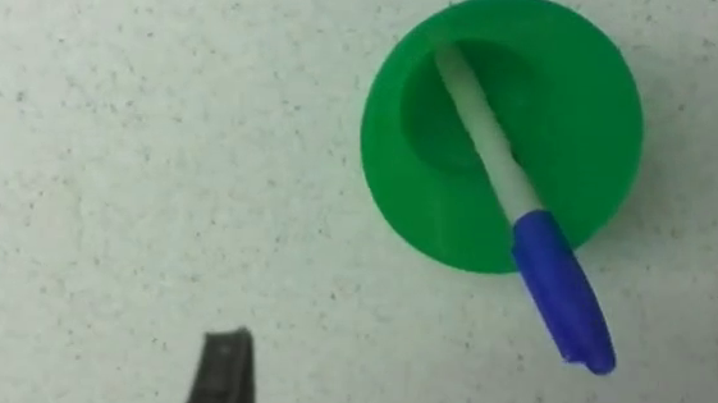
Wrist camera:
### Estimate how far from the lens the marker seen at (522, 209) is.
0.279 m

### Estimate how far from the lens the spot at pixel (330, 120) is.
0.347 m

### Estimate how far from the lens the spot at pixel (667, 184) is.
0.355 m

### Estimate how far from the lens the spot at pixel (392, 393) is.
0.370 m

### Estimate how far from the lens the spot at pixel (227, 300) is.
0.361 m

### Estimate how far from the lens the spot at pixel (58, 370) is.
0.366 m

